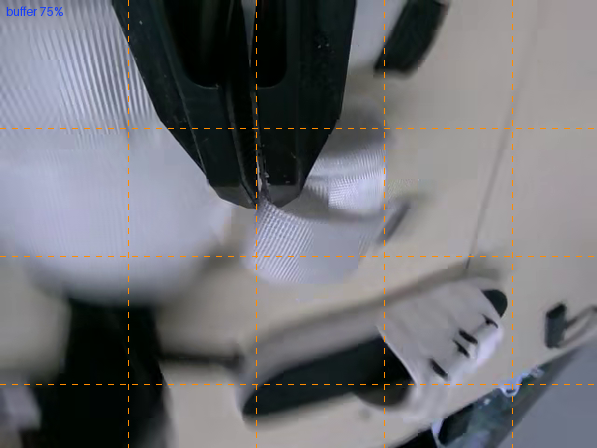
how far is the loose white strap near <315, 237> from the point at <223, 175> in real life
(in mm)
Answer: Going straight from the point at <223, 175> to the loose white strap near <315, 237> covers 36 mm.
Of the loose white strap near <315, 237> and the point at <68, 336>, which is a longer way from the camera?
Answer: Measured from the camera, the farther of the loose white strap near <315, 237> and the point at <68, 336> is the point at <68, 336>.
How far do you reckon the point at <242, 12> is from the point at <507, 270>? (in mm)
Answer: A string stretched from the point at <242, 12> to the point at <507, 270> would measure 352 mm.
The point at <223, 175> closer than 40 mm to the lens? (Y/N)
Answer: N
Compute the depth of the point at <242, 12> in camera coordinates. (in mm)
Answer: Measured from the camera, the point at <242, 12> is 65 mm away.
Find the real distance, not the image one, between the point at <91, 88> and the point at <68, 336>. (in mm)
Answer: Taking depth into account, the point at <91, 88> and the point at <68, 336> are 110 mm apart.
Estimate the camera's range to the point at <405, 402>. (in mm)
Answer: The distance between the lens and the point at <405, 402> is 268 mm.
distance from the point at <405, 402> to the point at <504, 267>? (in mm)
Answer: Going straight from the point at <405, 402> to the point at <504, 267> covers 157 mm.
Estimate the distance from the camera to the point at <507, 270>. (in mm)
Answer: Relative to the camera, the point at <507, 270> sits at a depth of 339 mm.
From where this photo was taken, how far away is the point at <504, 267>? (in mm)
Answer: Seen from the camera, the point at <504, 267> lies at a depth of 333 mm.
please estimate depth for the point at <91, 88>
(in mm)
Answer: The point at <91, 88> appears at a camera distance of 75 mm.
